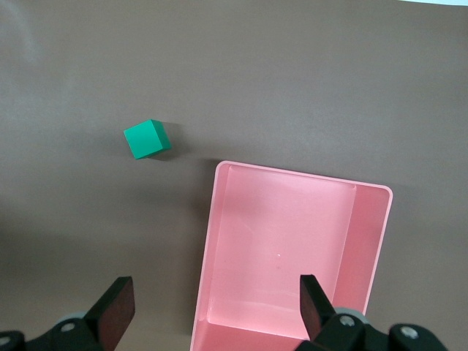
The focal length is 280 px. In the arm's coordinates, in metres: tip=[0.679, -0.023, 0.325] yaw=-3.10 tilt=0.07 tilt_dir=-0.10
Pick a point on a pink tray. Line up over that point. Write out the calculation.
Pink tray: pixel (281, 224)
Going straight down, the gripper lands at: (241, 191)
Gap right in the image ≈ 0.070 m
Gap up in the image ≈ -0.059 m
Image right, in the arm's axes = (cos(yaw), sin(yaw)) = (cos(-3.10), sin(-3.10)) = (-0.999, -0.042)
Image up, in the arm's axes = (-sin(yaw), cos(yaw)) = (0.042, -0.999)
Move = gap right · image right + gap up · image up = 0.070 · (-0.999, -0.042) + (-0.059) · (0.042, -0.999) = (-0.072, 0.056) m
New position = tip + move = (0.679, -0.023) + (-0.072, 0.056) = (0.607, 0.033) m
Distance to move = √((-0.072)² + 0.056²) = 0.091 m
Lined up before moving (within 0.02 m)? 0.091 ≥ 0.02, so no
